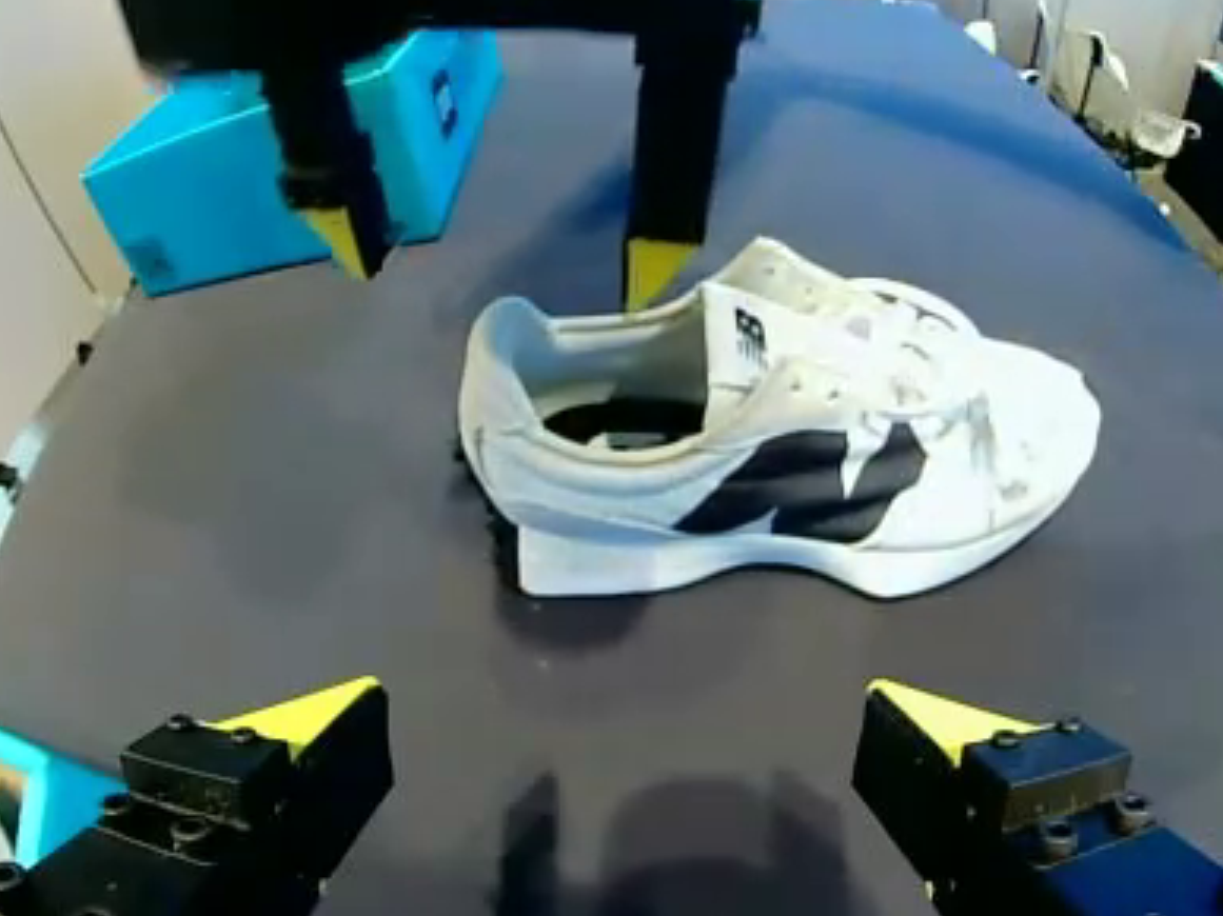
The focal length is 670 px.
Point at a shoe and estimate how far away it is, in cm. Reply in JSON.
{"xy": [801, 415], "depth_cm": 21.9}
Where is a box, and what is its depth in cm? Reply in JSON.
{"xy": [181, 187], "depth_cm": 40.5}
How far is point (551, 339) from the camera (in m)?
0.257
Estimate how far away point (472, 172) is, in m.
0.538
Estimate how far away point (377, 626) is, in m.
0.282
